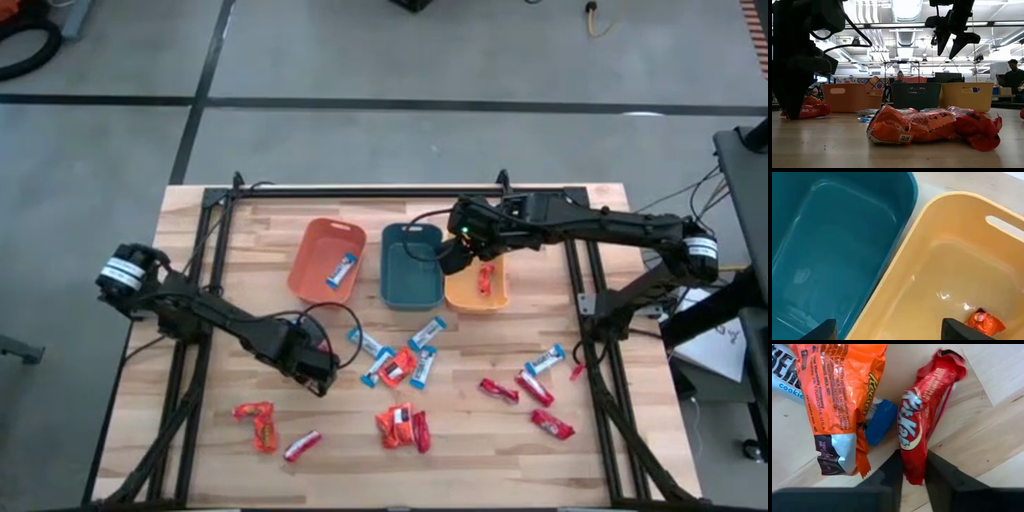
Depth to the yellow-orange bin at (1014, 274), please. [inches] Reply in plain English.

It's about 10.1 in away.

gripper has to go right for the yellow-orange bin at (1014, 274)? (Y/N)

Y

